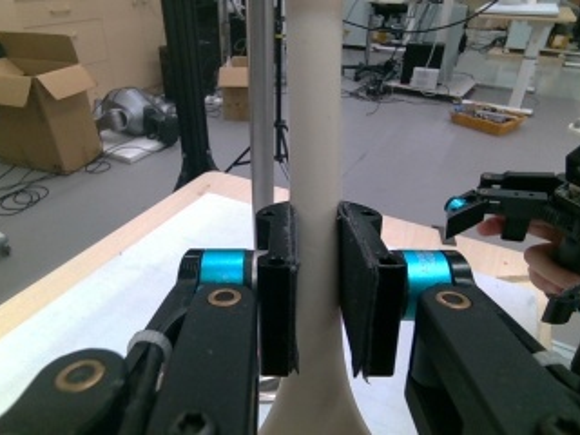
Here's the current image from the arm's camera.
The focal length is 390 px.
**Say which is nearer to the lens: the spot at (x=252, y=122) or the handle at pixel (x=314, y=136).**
handle at pixel (x=314, y=136)

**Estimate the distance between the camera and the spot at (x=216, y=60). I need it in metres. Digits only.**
3.45

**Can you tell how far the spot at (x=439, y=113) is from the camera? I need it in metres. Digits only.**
3.12

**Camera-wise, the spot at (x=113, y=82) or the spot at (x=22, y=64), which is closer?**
spot at (x=22, y=64)

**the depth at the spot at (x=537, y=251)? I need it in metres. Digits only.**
0.34

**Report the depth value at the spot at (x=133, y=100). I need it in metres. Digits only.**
2.37

